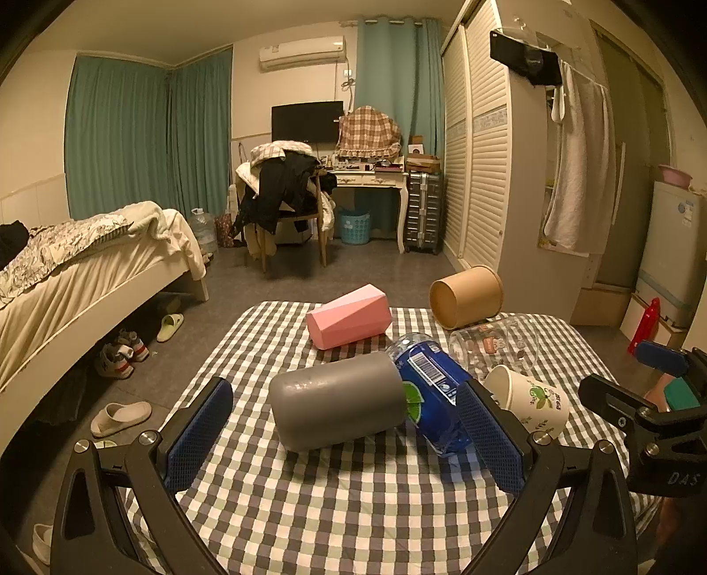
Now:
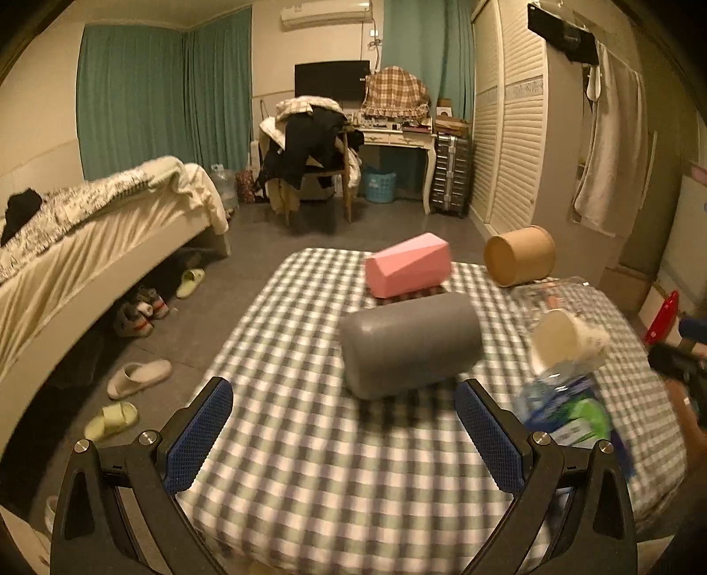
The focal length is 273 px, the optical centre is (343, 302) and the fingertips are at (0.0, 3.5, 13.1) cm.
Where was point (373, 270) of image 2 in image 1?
[312, 325]
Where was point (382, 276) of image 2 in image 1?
[319, 331]
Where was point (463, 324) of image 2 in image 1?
[379, 385]
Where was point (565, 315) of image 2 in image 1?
[498, 364]
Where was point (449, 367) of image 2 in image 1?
[366, 426]
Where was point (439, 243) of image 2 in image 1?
[375, 295]
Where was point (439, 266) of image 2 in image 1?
[375, 318]
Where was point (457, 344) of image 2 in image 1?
[373, 404]
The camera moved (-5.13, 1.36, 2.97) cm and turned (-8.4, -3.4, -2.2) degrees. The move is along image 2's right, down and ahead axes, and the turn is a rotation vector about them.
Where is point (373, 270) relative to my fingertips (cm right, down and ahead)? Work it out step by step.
In image 1: (312, 325)
Lens distortion: small
Corrected for the turn = (312, 325) rotated by (8.4, 3.4, 2.2) degrees = (328, 284)
Disparity in x = 328 - 373 = -45 px
Pixels from centre = 328 - 343 = -15 px
Depth = (focal length * move right - pixels from centre * move ahead) / disparity = (273 * (-5.13) - (-15) * 2.97) / (-45) = (-1400.49 - (-44.55)) / (-45) = -1355.94 / (-45) = 30.1 cm
Right of the camera = (x - centre x) * depth / focal length = (373 - 343) * 30.1 / 273 = 3.3 cm
Down from the camera = (y - centre y) * depth / focal length = (270 - 302) * 30.1 / 273 = -3.5 cm
From the fingertips = (right, down, depth) - fingertips = (3.3, -3.5, 30.1) - (0.0, 3.5, 13.1) = (3.3, -7.0, 17.0) cm
If I closed now, would that point be between the fingertips? no
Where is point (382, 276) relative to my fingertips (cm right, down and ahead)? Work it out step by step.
In image 1: (319, 331)
Lens distortion: small
Corrected for the turn = (319, 331) rotated by (8.4, 3.4, 2.2) degrees = (335, 290)
Disparity in x = 335 - 382 = -47 px
Pixels from centre = 335 - 343 = -8 px
Depth = (focal length * move right - pixels from centre * move ahead) / disparity = (273 * (-5.13) - (-8) * 2.97) / (-47) = (-1400.49 - (-23.76)) / (-47) = -1376.73 / (-47) = 29.3 cm
Right of the camera = (x - centre x) * depth / focal length = (382 - 343) * 29.3 / 273 = 4.2 cm
Down from the camera = (y - centre y) * depth / focal length = (276 - 302) * 29.3 / 273 = -2.8 cm
From the fingertips = (right, down, depth) - fingertips = (4.2, -2.8, 29.3) - (0.0, 3.5, 13.1) = (4.2, -6.3, 16.2) cm
If I closed now, would that point be between the fingertips? no
